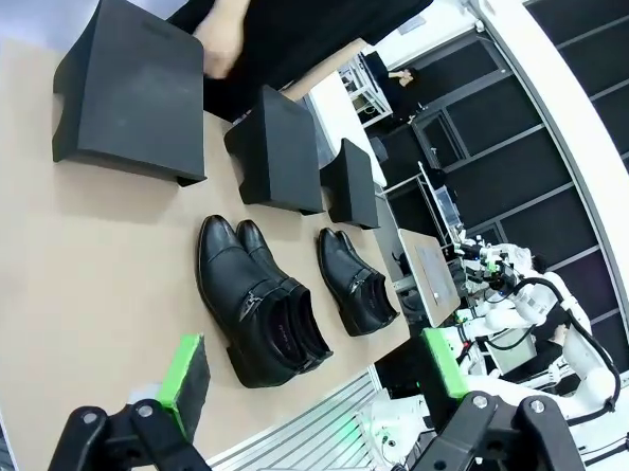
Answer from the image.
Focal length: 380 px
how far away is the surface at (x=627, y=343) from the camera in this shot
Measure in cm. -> Its depth is about 343.3 centimetres.
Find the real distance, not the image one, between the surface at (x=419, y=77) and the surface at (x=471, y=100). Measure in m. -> They're about 0.900 metres apart.
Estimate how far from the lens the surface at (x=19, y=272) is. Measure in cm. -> Its depth is about 30.9 centimetres.
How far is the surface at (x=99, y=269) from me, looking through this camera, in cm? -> I'd estimate 40.0 centimetres.
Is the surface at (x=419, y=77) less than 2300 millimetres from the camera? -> no
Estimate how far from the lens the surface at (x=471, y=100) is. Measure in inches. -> The surface at (x=471, y=100) sits about 193.6 inches away.
